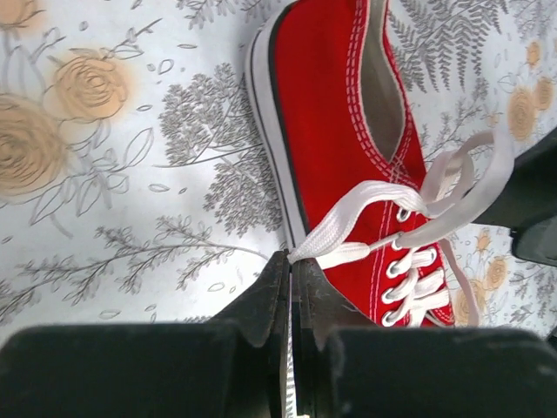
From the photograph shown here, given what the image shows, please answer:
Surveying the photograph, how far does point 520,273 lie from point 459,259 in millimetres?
95

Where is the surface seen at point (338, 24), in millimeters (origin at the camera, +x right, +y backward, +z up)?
(24, -150, 74)

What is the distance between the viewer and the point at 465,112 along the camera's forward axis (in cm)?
28.2

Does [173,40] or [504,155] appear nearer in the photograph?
[504,155]

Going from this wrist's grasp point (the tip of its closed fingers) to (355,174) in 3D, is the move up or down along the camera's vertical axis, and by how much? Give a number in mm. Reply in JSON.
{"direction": "up", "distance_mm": 36}

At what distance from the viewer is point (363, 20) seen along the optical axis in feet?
0.478

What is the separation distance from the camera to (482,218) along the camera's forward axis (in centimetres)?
15.3

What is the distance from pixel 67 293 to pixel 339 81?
14.9cm

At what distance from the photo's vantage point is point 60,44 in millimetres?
160

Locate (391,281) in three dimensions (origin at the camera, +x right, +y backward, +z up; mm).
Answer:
(58, -188, -37)

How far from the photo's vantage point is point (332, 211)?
135 mm

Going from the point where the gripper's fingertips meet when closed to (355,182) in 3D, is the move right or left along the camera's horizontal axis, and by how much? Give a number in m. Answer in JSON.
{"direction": "right", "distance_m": 0.028}

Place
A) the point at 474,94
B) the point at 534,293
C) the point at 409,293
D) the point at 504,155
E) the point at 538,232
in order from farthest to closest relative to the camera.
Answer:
the point at 534,293
the point at 474,94
the point at 409,293
the point at 504,155
the point at 538,232

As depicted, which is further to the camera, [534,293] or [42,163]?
[534,293]

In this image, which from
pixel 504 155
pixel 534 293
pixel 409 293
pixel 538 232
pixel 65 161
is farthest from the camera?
pixel 534 293

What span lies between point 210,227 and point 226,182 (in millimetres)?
25

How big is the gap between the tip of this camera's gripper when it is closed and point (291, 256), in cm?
1.9

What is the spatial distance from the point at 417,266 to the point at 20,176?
188 millimetres

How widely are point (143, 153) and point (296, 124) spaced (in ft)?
0.238

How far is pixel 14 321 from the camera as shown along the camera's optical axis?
160mm

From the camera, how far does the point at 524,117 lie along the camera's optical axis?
32.0 centimetres

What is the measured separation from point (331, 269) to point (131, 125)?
0.385 ft

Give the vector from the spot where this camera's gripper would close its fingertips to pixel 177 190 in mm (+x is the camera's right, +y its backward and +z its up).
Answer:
(-56, -38, 29)

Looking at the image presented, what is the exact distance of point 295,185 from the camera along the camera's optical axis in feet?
0.611

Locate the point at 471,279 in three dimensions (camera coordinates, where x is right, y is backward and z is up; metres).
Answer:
(0.163, -0.304, -0.059)

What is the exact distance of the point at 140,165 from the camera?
0.178 m
